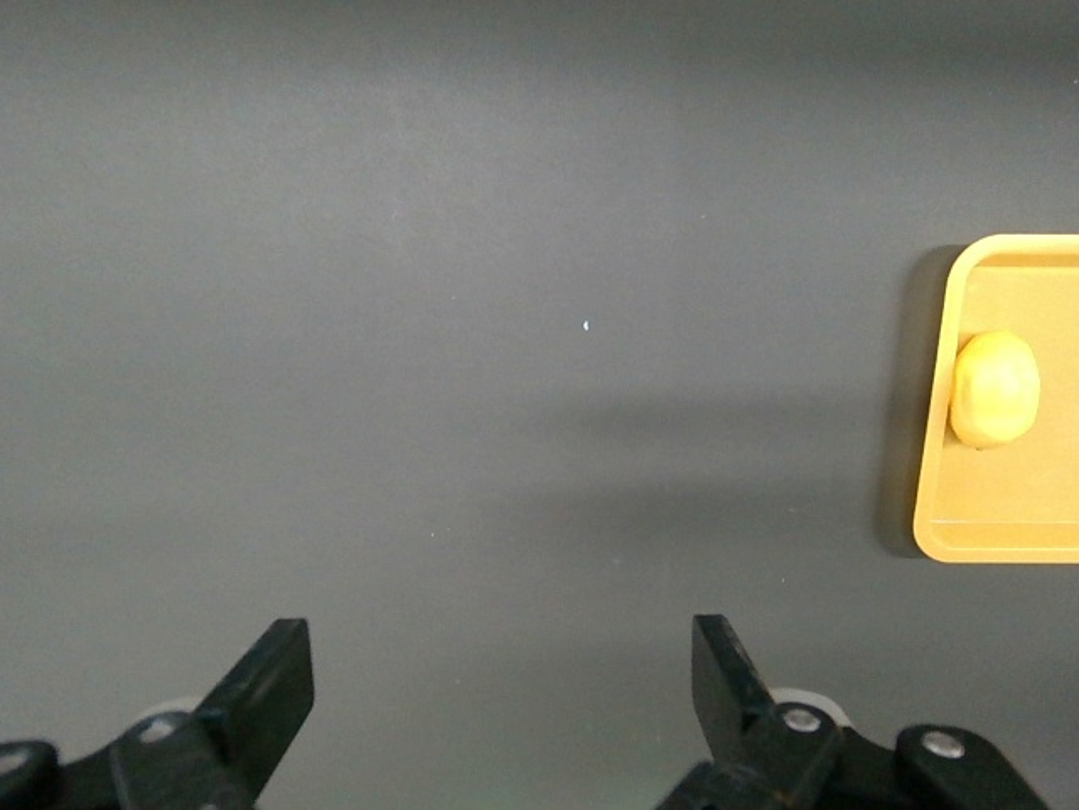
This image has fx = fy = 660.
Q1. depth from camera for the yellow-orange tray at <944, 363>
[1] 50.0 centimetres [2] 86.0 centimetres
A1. 1

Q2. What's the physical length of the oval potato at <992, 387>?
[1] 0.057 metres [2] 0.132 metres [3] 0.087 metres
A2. 3

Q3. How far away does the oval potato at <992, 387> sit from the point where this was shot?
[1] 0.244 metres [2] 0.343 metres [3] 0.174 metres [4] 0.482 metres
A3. 4

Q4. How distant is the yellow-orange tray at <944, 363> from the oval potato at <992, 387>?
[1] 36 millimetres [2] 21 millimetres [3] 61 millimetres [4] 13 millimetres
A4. 1

